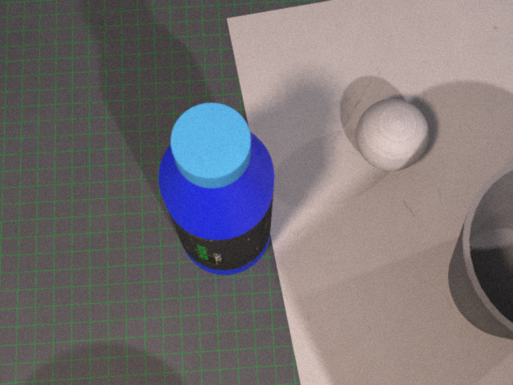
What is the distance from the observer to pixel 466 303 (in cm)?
38.2

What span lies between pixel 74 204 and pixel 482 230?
228mm

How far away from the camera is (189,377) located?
0.41 m

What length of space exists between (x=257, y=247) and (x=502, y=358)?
0.478 ft

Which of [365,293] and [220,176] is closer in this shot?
[220,176]

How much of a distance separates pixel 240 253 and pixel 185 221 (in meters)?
0.06

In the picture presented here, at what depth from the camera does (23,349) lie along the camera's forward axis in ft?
1.35

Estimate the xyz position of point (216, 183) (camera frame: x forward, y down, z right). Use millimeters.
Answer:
(292, -3, -15)

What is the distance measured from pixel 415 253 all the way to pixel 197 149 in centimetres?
18.4

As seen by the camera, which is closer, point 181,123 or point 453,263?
point 181,123

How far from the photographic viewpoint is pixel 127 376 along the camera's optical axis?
0.41m

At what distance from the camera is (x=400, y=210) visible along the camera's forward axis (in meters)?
0.43

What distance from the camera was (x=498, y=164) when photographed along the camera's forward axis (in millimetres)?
442

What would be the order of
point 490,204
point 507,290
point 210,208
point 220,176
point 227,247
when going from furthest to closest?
point 507,290
point 490,204
point 227,247
point 210,208
point 220,176

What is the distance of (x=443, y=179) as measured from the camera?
439 millimetres

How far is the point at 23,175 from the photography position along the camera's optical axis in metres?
0.44

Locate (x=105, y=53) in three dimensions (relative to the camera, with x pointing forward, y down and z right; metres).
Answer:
(0.462, -0.083, -0.090)

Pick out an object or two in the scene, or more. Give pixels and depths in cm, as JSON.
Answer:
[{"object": "ball", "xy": [392, 135], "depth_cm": 40.6}]
